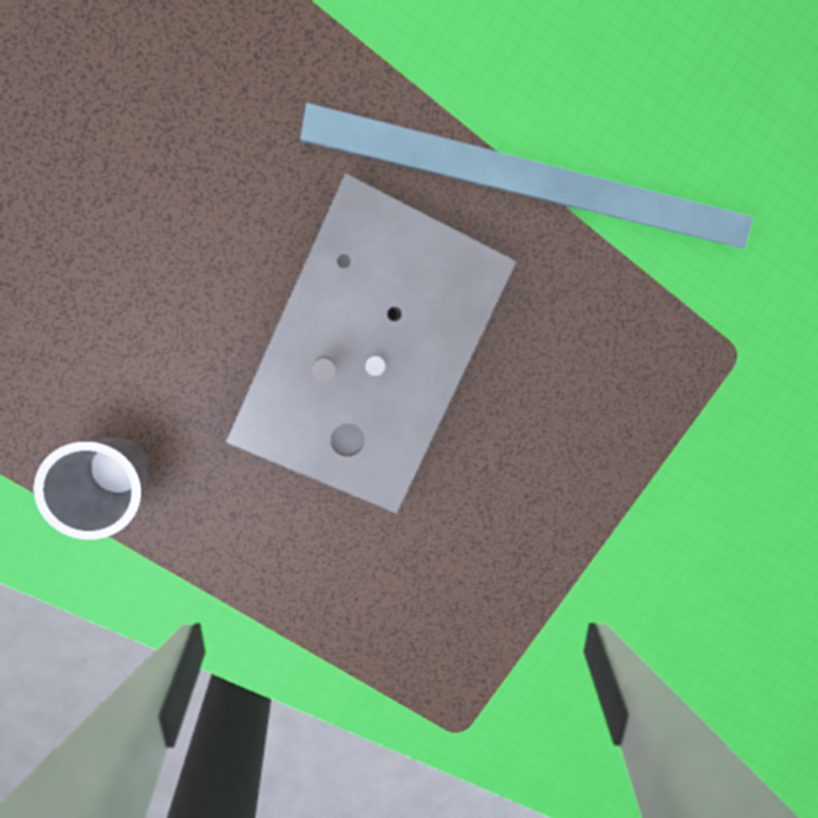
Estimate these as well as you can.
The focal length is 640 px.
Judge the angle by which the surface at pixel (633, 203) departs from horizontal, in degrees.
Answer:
0°.
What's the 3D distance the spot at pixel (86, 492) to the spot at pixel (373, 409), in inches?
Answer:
7.1 in.
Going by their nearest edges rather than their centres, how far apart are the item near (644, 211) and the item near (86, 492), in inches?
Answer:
8.2 in.
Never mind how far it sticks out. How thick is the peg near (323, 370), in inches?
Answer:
0.5 in.
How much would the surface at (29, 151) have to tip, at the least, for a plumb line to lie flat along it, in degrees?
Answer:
90°.
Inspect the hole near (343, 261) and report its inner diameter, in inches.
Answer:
0.3 in.
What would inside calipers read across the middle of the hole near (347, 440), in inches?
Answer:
0.8 in.
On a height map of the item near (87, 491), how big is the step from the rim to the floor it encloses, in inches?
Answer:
2.0 in.
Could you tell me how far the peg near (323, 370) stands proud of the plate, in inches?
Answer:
1.2 in.
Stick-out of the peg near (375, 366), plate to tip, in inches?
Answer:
0.3 in.
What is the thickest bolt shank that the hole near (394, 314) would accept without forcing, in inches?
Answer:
0.4 in.
